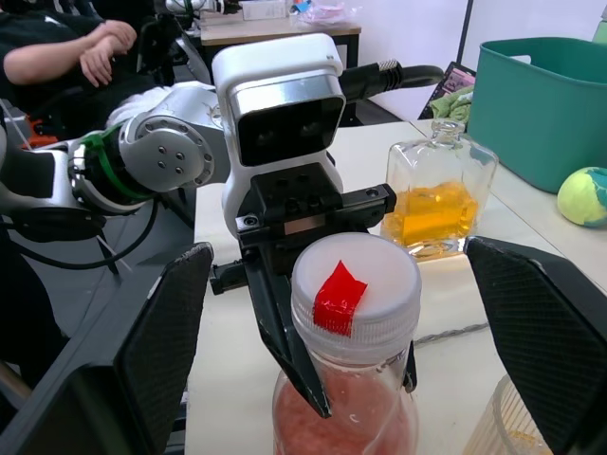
Input: The cap: how wide? Tell me briefly.
Output: Probably around 3.5 cm.
Input: Looking at this photo, what's the depth of the square bottle? Tell me briefly.
Output: Close to 36.4 cm.
Input: what depth is the cap at
Tell me briefly.
Output: Estimated at 9.9 cm.
